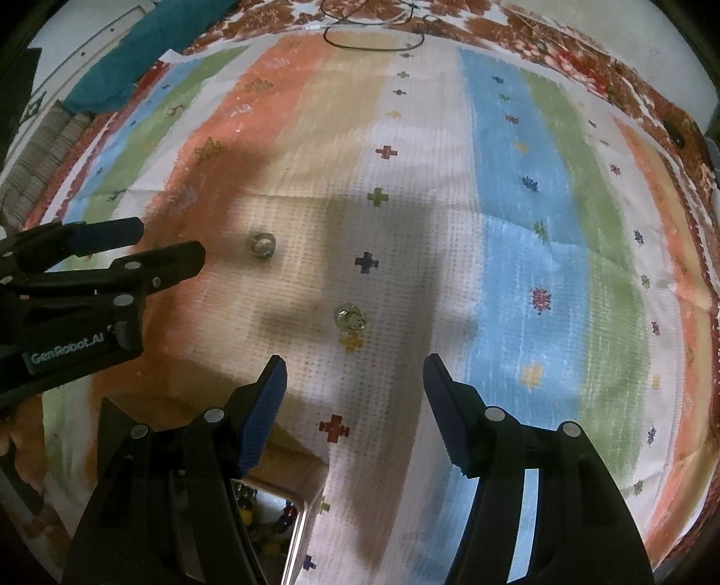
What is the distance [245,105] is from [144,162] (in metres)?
0.153

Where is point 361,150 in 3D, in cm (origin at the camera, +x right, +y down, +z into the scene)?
(0.2, -13.3, 23.0)

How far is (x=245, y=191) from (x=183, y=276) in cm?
14.0

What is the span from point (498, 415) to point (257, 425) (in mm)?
80

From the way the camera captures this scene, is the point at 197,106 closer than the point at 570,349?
No

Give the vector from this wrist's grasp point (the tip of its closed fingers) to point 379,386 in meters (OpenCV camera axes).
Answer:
(0.012, 0.022, 0.041)

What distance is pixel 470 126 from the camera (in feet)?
0.789

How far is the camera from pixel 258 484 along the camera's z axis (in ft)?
0.313

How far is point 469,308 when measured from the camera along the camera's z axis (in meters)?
0.179

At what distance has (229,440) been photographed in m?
0.070

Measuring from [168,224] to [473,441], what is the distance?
283 millimetres

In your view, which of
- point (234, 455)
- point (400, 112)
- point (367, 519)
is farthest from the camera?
point (400, 112)

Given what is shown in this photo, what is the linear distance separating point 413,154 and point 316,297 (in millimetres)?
157

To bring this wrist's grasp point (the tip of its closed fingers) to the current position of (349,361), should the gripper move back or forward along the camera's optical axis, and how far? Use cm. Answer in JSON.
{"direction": "forward", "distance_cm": 4.7}

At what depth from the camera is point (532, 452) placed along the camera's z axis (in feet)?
0.203

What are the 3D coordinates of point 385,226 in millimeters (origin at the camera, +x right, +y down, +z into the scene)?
(20, -52, 204)

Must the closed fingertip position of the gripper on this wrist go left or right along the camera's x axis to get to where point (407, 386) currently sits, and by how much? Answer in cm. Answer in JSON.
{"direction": "right", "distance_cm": 2.9}

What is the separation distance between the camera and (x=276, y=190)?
221 millimetres

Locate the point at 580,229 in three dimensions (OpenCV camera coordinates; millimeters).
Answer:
(213, -63, 199)

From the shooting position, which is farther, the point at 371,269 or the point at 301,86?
the point at 301,86

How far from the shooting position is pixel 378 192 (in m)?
0.214

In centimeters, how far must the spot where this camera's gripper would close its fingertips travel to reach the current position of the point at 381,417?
5.5

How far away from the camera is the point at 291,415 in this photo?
6.60 inches

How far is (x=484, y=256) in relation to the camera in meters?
0.188

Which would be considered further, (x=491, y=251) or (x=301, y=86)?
(x=301, y=86)

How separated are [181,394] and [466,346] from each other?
0.692 ft

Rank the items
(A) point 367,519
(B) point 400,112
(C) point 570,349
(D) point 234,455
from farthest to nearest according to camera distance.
(B) point 400,112
(C) point 570,349
(A) point 367,519
(D) point 234,455
